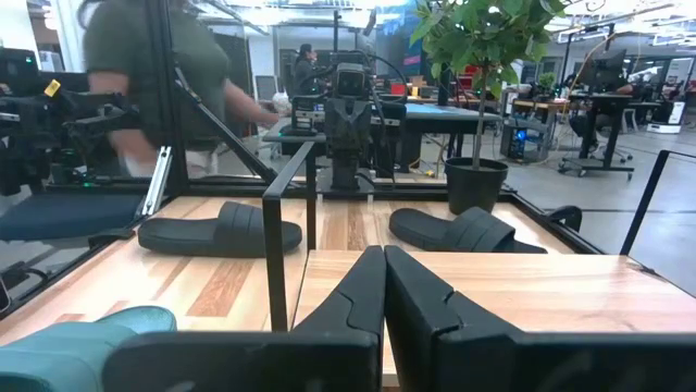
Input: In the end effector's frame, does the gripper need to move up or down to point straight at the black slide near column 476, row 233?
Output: Down.
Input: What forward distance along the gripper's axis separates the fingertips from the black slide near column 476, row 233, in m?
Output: 0.346 metres.
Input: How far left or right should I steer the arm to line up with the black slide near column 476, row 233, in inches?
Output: Right by 6.5 inches.
